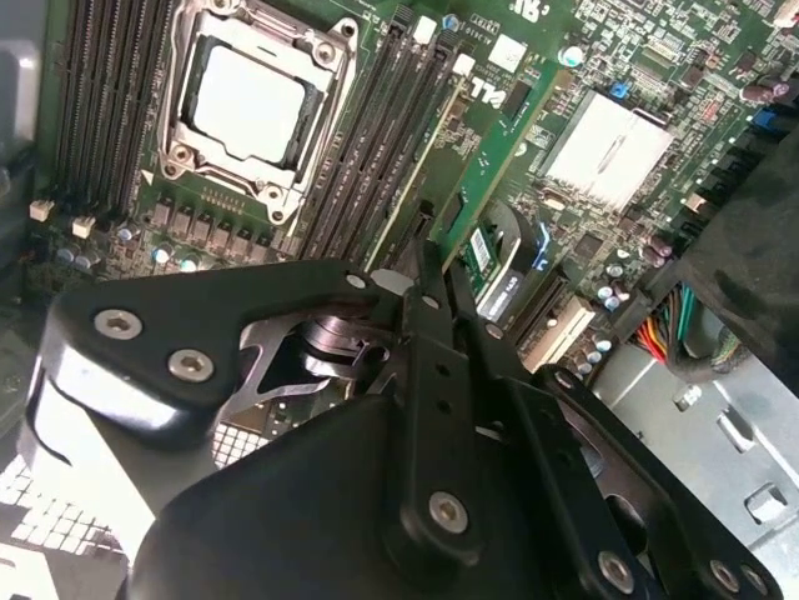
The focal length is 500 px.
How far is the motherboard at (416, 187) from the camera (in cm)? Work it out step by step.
Physical size ≈ 33.9 cm
Opposite edges: (36, 187), (723, 187)
Size in pixels = 723 - 36 = 687 px
Distance from the camera = focal length · physical size / size in pixels = 500 · 33.9 / 687 = 24.7 cm
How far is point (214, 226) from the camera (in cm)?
25.8
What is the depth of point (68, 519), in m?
0.20
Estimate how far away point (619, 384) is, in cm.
28.1
